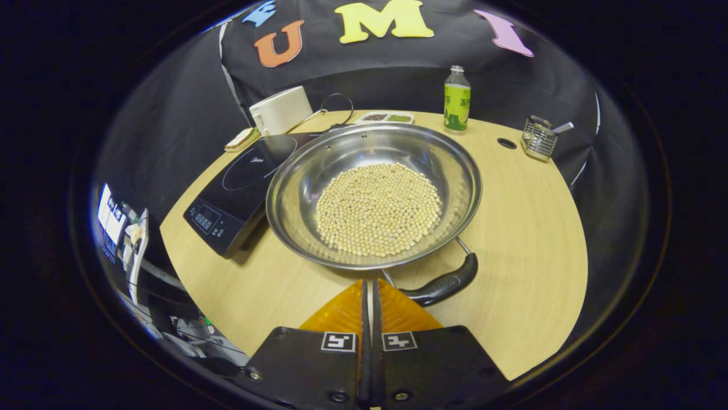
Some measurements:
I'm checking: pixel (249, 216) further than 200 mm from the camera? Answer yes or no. yes
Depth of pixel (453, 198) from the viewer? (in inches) I'd say 8.9 in.
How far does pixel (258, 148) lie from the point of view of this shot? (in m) 0.409 m.
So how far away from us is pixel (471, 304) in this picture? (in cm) I'd estimate 15.8 cm.
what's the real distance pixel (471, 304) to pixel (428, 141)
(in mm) Looks like 271 mm.
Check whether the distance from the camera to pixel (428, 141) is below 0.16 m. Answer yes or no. no
